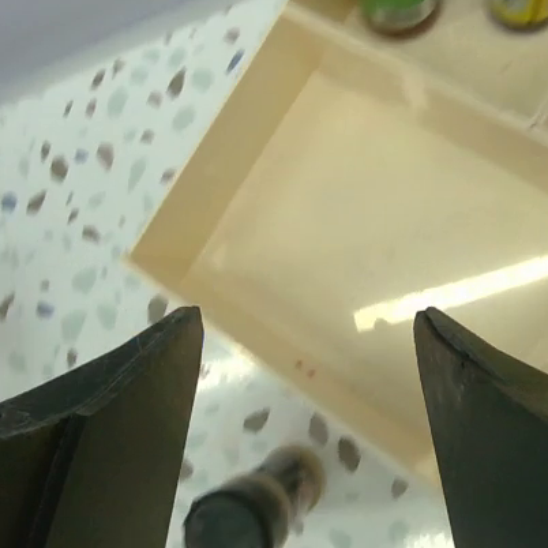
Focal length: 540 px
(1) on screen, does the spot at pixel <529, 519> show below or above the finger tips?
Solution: Below
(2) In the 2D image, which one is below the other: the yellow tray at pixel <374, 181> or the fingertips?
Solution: The fingertips
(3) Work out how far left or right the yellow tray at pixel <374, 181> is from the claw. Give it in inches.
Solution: right 1.6
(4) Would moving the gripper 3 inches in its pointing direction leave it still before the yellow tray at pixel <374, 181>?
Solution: Yes
